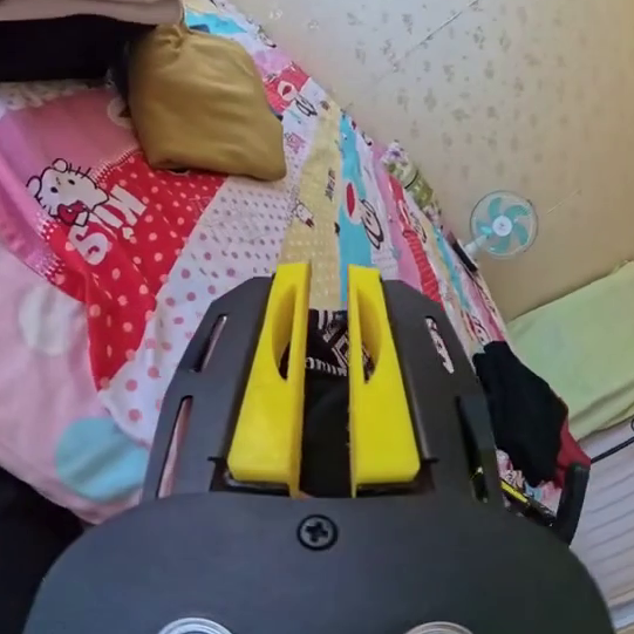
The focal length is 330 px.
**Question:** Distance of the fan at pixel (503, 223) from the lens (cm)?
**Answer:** 163.2 centimetres

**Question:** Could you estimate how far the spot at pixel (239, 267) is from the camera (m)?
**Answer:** 0.395 metres

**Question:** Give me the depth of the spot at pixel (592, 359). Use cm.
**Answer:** 187.6 centimetres

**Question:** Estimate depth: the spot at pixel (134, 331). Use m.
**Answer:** 0.250 metres

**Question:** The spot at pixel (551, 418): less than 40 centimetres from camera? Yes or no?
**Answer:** no

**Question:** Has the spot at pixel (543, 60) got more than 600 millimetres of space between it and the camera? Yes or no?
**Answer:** yes

